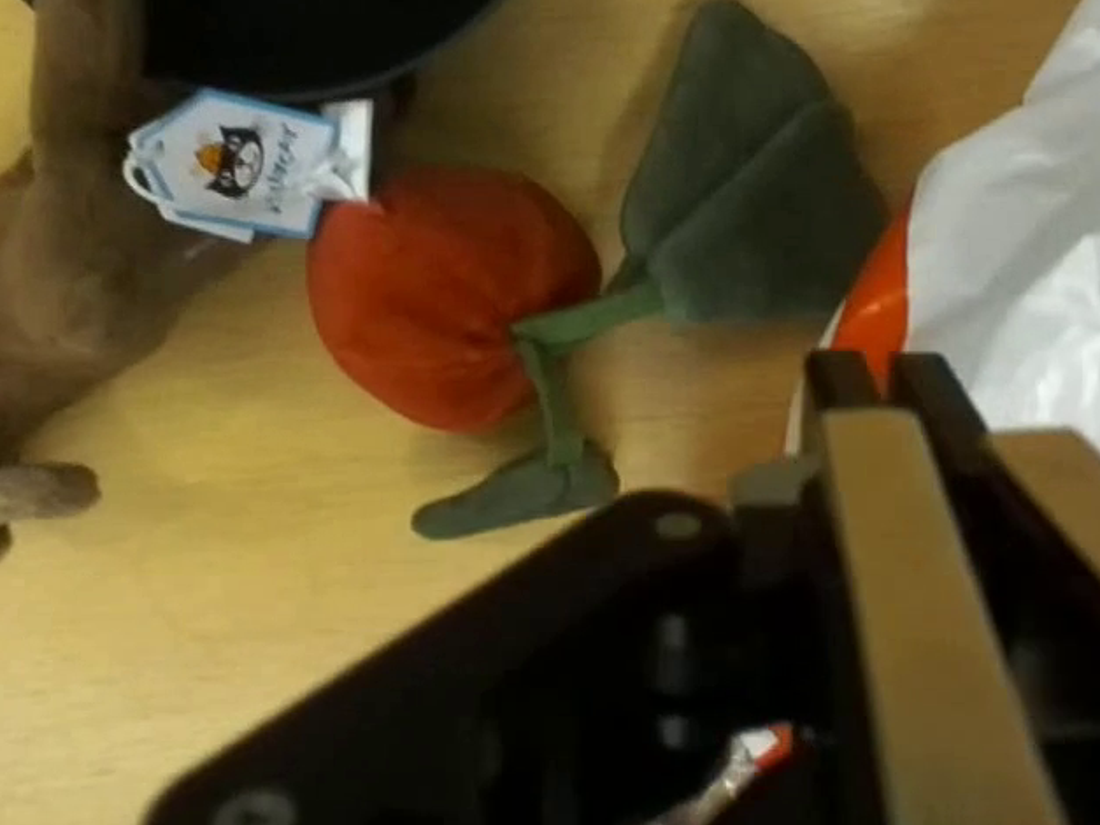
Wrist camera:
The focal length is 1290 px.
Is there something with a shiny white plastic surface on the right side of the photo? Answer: Yes, a shiny white plastic item is on the right side.
10 centimeters wide hole, the red plush near (450, 299) pass or not
(yes/no) Answer: Yes
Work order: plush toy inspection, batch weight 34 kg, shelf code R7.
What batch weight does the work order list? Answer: The work order lists a batch weight of 34 kg.
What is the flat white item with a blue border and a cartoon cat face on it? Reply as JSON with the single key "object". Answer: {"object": "tag"}
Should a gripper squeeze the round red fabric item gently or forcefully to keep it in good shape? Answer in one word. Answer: Gently
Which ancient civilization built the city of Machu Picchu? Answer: Machu Picchu was built by the Inca civilization.
Need depth of the red plush near (450, 299) from the camera. Round it. Tell me briefly. Answer: Somewhere near 35 centimeters.
